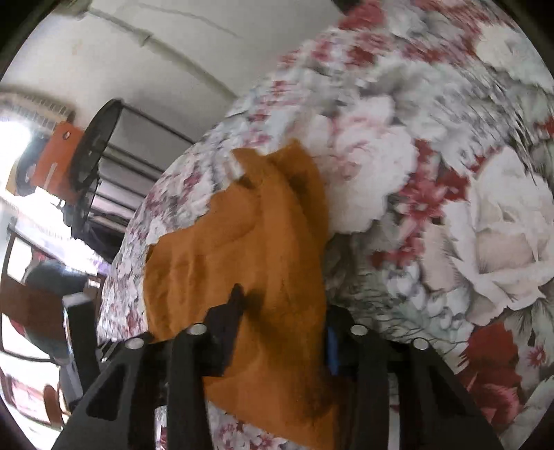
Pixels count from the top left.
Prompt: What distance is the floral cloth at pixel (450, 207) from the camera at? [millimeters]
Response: Looks like 78mm.

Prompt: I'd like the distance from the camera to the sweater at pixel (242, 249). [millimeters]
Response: Estimated at 163mm.

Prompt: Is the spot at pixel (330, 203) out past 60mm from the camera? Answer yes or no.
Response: yes

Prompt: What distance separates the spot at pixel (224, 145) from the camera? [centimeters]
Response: It's roughly 24cm from the lens.

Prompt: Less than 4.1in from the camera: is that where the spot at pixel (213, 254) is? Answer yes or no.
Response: no

